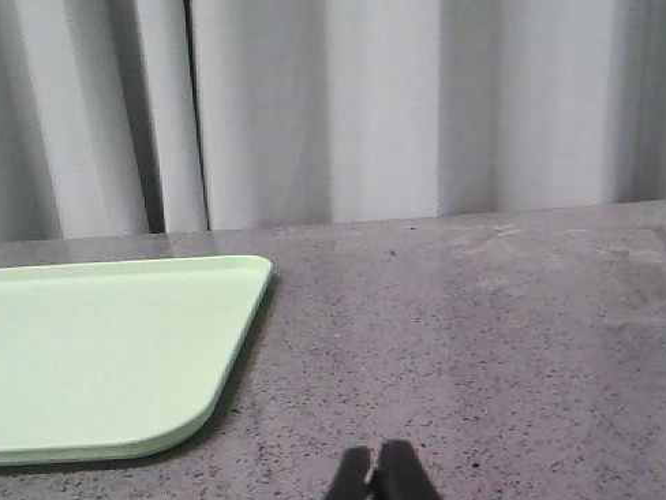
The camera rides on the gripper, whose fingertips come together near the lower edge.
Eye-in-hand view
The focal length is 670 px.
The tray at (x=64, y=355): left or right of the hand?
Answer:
The lateral correction needed for the tray at (x=64, y=355) is to the left.
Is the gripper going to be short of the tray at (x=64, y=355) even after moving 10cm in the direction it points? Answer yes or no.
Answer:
Yes
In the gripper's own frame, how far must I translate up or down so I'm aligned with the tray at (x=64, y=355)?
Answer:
The up/down move of the end effector in its own frame that lines it up with the tray at (x=64, y=355) is 9.7cm down.
